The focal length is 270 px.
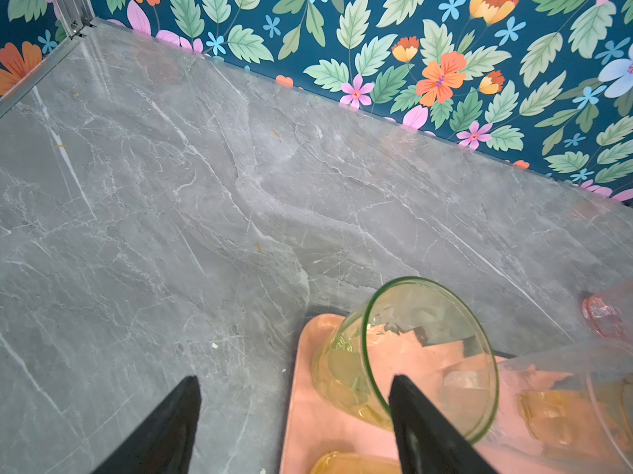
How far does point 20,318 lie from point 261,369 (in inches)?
8.31

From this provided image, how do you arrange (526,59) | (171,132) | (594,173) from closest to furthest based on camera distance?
(171,132) < (526,59) < (594,173)

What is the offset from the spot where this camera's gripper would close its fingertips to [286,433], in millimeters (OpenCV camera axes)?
(-19, 109, 136)

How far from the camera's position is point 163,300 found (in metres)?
0.25

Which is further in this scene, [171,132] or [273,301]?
[171,132]

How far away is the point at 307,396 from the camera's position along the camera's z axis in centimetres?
24.9

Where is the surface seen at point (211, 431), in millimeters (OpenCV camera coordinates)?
(-89, 154, 217)

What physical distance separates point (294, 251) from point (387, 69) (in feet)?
1.14

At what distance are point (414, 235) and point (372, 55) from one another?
28.7 centimetres

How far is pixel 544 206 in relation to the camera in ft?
1.68

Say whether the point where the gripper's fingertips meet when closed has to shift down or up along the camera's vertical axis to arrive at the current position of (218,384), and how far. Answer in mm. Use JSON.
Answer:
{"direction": "down", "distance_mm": 73}

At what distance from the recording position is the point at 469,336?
6.70 inches

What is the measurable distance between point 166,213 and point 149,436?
271 mm

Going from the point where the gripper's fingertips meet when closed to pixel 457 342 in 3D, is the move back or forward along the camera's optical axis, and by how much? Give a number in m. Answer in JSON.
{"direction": "forward", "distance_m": 0.082}

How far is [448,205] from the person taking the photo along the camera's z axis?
17.22 inches

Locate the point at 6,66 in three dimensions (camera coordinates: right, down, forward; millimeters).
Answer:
(-436, -225, 344)

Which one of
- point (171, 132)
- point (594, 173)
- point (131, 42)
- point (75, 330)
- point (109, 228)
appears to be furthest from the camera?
point (594, 173)

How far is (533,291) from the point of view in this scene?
406 mm

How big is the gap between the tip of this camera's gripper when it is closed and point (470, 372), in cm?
12.6

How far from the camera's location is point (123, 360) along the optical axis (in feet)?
0.72

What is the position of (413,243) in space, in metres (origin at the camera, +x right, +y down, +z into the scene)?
(0.133, 0.009, 0.379)

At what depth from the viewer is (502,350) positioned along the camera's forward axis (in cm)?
34.3

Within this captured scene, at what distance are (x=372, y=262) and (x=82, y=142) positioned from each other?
1.240 ft

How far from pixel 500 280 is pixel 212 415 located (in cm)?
40.0

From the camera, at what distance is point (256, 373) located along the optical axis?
24.7cm

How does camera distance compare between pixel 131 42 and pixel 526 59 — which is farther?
pixel 526 59

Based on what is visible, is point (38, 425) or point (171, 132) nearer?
point (38, 425)
